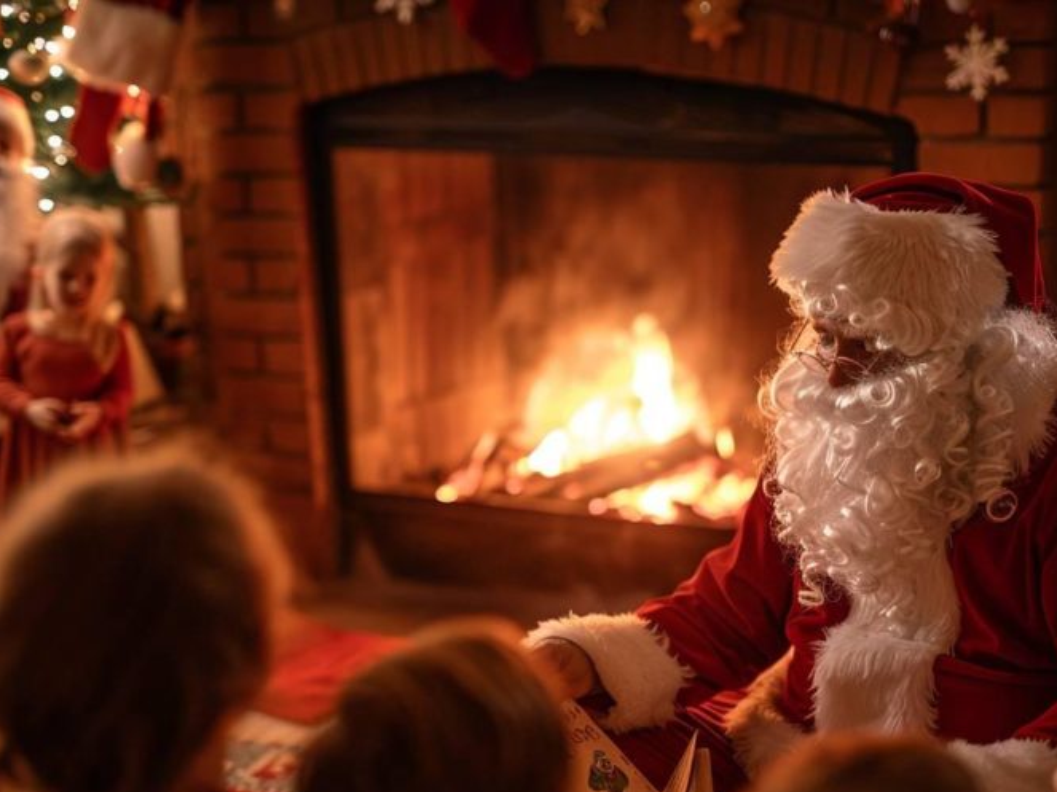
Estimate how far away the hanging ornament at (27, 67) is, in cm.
383.2
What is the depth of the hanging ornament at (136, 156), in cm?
384.0
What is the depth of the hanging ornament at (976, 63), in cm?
324.2
